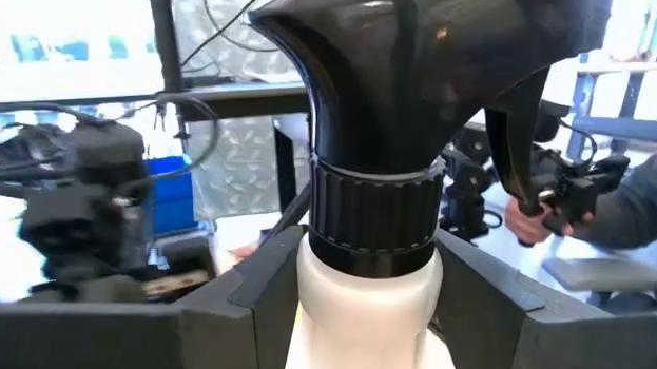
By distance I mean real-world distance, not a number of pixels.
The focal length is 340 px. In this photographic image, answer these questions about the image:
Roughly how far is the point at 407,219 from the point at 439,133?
0.065 feet

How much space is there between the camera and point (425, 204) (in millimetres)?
76

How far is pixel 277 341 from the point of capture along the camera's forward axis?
0.080 m

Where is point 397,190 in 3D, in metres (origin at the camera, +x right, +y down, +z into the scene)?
(0.014, 0.001, 0.072)

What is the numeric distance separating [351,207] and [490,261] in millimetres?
36

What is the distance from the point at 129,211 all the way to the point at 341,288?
0.260m

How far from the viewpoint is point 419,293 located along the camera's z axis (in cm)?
8.1

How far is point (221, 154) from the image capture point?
2.083 meters

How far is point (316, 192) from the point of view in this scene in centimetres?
8.0

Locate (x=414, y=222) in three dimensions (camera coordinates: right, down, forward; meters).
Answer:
(0.019, 0.009, 0.076)

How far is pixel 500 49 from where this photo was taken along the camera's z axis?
63 millimetres

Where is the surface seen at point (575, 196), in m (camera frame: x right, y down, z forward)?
(0.369, 0.018, 0.503)

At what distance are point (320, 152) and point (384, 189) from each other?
1.7 cm

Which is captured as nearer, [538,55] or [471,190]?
[538,55]

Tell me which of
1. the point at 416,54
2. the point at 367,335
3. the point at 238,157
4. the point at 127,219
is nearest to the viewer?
the point at 416,54

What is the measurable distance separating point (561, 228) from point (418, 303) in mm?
564

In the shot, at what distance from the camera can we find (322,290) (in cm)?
8.2

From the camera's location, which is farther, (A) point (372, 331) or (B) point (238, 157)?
(B) point (238, 157)

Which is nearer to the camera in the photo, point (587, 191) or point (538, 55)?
point (538, 55)

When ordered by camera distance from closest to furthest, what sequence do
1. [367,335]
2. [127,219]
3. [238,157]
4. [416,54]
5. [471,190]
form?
[416,54] < [367,335] < [127,219] < [471,190] < [238,157]

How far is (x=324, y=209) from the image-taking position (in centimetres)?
7.9

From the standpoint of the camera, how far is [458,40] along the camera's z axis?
2.40 inches

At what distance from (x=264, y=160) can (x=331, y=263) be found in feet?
6.791
